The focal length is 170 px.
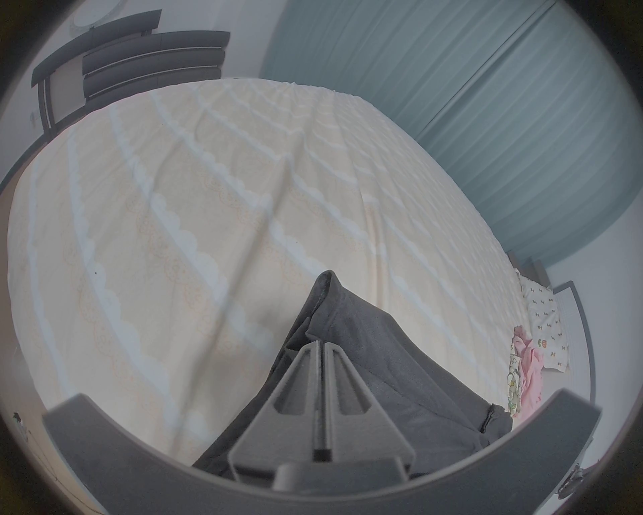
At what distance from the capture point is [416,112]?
910 mm

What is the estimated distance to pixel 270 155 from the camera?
209 millimetres

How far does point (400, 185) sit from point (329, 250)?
0.280 m

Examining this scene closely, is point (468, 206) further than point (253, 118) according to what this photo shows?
Yes

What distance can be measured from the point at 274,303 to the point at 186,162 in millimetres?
185

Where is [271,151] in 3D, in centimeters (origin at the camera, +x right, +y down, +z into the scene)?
(-6.8, -14.9, 21.5)

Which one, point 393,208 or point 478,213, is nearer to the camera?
point 393,208

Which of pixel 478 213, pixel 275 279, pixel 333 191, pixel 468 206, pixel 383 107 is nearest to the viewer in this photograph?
pixel 275 279

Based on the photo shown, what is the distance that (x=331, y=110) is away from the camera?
40.7 centimetres

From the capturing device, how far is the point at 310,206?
194 mm

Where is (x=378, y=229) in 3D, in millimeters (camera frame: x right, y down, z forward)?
(78, -38, 223)

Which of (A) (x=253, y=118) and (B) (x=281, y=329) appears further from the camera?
(A) (x=253, y=118)

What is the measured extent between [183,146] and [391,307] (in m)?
0.317

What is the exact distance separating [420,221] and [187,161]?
1.251 ft

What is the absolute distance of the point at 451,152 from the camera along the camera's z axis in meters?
0.939

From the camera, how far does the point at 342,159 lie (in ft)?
0.898

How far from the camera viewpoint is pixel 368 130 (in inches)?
18.08

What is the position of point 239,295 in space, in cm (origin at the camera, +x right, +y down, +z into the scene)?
(-6.0, 2.8, 12.2)

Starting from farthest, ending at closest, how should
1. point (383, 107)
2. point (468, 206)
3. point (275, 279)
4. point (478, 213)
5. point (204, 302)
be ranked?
point (383, 107) > point (478, 213) > point (468, 206) > point (275, 279) > point (204, 302)

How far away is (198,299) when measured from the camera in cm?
10.7

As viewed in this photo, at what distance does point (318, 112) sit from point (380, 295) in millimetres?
444

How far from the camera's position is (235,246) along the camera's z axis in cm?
13.6

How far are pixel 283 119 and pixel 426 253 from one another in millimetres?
358
